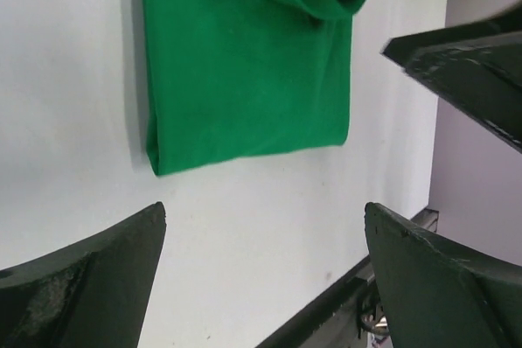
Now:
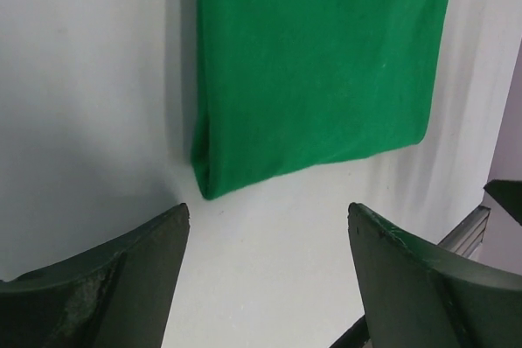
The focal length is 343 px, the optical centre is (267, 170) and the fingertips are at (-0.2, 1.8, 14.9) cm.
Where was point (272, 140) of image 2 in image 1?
[204, 134]
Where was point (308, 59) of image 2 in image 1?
[228, 76]
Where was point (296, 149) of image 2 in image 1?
[226, 143]
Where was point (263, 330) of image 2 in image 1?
[218, 296]
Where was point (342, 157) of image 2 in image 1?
[266, 151]
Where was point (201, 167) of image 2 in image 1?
[153, 154]
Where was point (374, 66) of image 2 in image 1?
[283, 81]
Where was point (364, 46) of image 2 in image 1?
[272, 68]
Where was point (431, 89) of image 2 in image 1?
[347, 103]
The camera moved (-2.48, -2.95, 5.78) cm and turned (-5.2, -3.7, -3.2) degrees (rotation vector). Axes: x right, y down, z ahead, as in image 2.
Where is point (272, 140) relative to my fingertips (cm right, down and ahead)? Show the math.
Same point in image 1: (204, 134)
Lens distortion: small
With the camera's turn undone = (204, 134) rotated by (5.2, 3.7, 3.2) degrees = (229, 100)
Disparity in x = 229 - 272 = -43 px
Pixels from centre = 229 - 267 = -38 px
Depth = (focal length * move right - pixels from centre * move ahead) / disparity = (343 * (-2.48) - (-38) * 5.78) / (-43) = (-850.64 - (-219.64)) / (-43) = -631 / (-43) = 14.7 cm
Right of the camera = (x - centre x) * depth / focal length = (272 - 267) * 14.7 / 343 = 0.2 cm
Down from the camera = (y - centre y) * depth / focal length = (140 - 170) * 14.7 / 343 = -1.3 cm
Offset = (right, down, depth) - fingertips = (0.2, -1.3, 14.7) - (-0.2, 1.8, 14.9) = (0.4, -3.1, -0.2) cm
If I closed now, would that point be between the fingertips? no
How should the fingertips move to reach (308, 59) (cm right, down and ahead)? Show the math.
Same point in image 1: (228, 76)
Lens distortion: small
With the camera's turn undone = (228, 76) rotated by (5.2, 3.7, 3.2) degrees = (256, 41)
Disparity in x = 256 - 308 = -52 px
Pixels from centre = 256 - 267 = -11 px
Depth = (focal length * move right - pixels from centre * move ahead) / disparity = (343 * (-2.48) - (-11) * 5.78) / (-52) = (-850.64 - (-63.58)) / (-52) = -787.06 / (-52) = 15.1 cm
Right of the camera = (x - centre x) * depth / focal length = (308 - 267) * 15.1 / 343 = 1.8 cm
Down from the camera = (y - centre y) * depth / focal length = (59 - 170) * 15.1 / 343 = -4.9 cm
Offset = (right, down, depth) - fingertips = (1.8, -4.9, 15.1) - (-0.2, 1.8, 14.9) = (2.0, -6.7, 0.2) cm
If I closed now, would that point be between the fingertips? no
